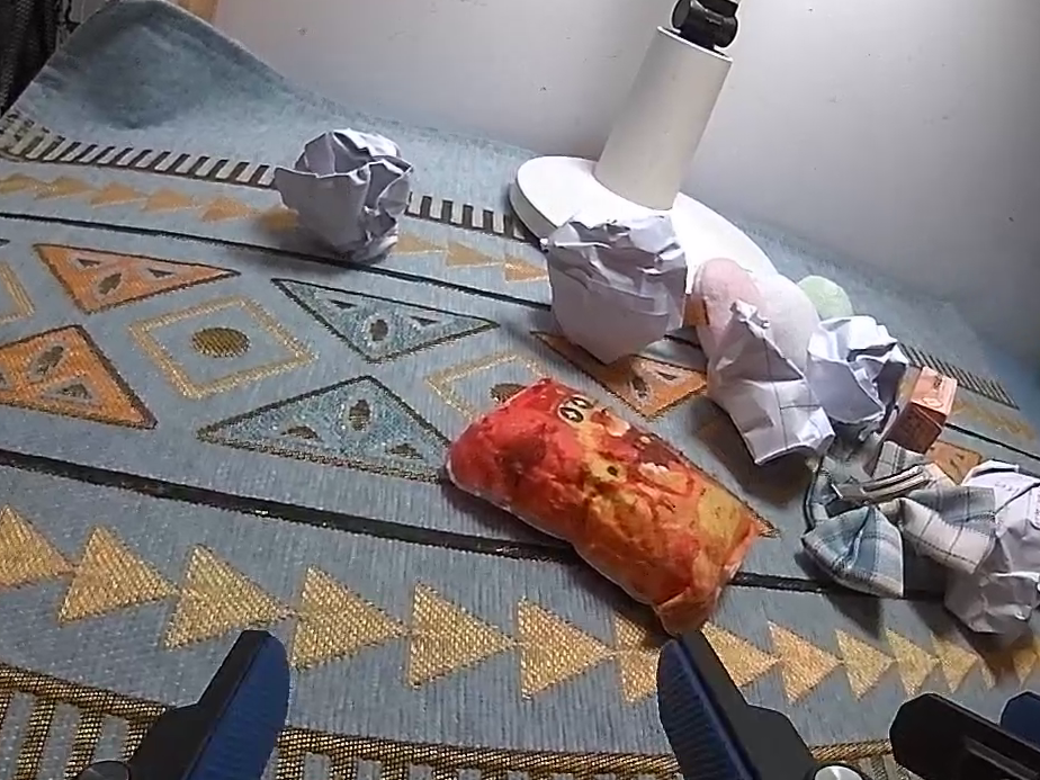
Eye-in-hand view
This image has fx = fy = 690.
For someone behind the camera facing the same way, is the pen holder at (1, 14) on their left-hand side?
yes
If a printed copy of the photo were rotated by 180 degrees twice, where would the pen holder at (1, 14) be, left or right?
left
